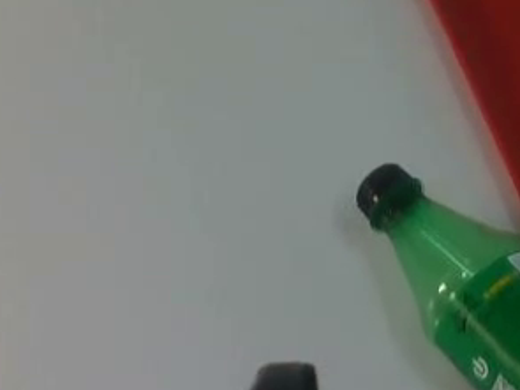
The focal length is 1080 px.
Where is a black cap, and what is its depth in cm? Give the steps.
Location: (388, 189)
Endpoints: (362, 210), (408, 174)
Size in the image = sqrt((408 - 362)**2 + (210 - 174)**2) = 58 px
Real size ~ 2.7 cm
Depth = focal length * real size / size in the image = 1080 * 2.7 / 58 = 50.3 cm
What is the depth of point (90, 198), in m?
0.548
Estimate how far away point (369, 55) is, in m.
0.619
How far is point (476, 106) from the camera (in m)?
0.590
